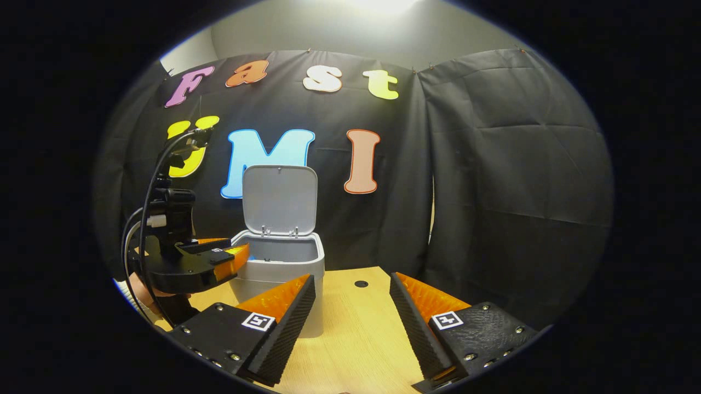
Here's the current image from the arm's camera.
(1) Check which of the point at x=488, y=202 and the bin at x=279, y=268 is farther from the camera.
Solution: The point at x=488, y=202 lies farther out.
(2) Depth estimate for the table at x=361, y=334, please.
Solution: The depth is 0.319 m.
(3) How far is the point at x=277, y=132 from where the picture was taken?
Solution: Depth: 0.564 m.
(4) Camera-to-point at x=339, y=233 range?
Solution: 0.713 m from the camera.
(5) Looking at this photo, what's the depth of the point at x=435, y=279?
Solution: I'd estimate 0.681 m.
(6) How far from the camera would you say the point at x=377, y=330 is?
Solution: The depth is 0.330 m.
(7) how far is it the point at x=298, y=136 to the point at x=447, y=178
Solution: Best guess: 0.625 m.
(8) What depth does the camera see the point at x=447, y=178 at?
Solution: Its depth is about 0.654 m.
